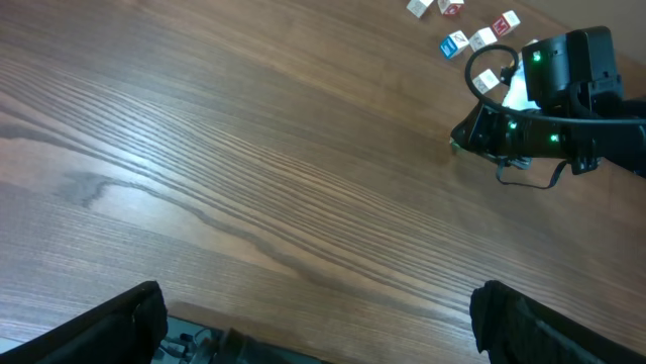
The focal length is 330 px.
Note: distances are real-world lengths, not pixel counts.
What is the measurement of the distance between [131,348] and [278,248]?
34.3cm

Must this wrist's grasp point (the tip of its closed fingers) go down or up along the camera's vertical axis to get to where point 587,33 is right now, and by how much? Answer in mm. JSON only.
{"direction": "up", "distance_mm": 168}

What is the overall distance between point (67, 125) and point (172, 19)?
8.00 inches

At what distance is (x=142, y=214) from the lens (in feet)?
1.287

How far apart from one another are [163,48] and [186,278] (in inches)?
12.35

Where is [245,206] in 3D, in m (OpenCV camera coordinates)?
(-0.102, 0.031, 0.425)

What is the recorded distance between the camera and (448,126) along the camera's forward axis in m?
0.540

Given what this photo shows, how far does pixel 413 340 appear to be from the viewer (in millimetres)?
435

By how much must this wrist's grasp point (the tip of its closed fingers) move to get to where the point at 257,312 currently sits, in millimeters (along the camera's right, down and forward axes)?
(-80, 124, 301)

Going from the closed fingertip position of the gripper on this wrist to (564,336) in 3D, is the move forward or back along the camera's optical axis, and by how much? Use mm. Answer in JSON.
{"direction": "back", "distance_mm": 32}

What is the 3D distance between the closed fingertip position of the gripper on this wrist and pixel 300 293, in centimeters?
33.8

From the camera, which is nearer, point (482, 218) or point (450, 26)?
point (482, 218)

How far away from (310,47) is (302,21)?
0.155ft

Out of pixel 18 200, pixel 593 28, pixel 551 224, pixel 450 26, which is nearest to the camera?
pixel 593 28

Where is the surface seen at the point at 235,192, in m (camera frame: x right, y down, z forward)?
(-0.115, 0.013, 0.427)

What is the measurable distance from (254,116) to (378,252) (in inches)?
10.04

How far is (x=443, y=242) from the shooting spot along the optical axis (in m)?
0.484

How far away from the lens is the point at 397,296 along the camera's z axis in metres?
0.445

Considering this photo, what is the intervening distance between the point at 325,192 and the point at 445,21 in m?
0.411

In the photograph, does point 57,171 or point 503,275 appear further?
point 503,275

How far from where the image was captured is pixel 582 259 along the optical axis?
0.540 metres

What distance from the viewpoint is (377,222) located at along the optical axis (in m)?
0.465

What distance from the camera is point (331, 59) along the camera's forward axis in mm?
518

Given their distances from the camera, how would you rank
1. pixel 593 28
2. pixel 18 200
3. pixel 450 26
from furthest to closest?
pixel 450 26 > pixel 18 200 > pixel 593 28

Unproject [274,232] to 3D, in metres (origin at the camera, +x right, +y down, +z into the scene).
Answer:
(-0.065, 0.064, 0.426)

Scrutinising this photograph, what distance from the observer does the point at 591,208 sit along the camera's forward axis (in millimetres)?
574

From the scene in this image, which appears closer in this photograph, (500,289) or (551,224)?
(500,289)
